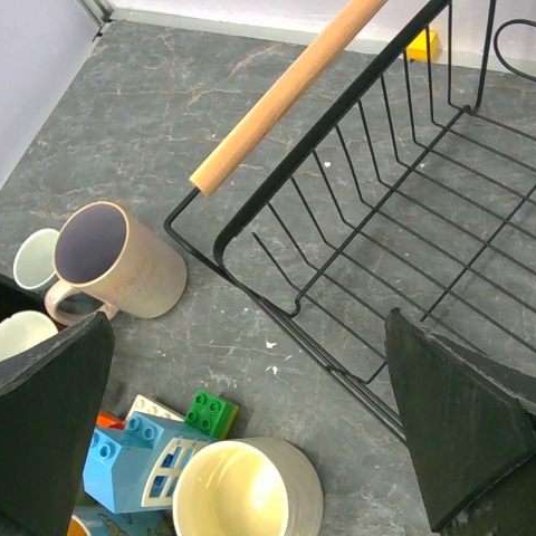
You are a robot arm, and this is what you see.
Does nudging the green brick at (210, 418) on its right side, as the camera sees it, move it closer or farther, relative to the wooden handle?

Farther.

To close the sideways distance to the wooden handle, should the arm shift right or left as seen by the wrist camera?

Right.

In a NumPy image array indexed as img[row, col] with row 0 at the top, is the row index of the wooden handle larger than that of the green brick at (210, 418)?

No.

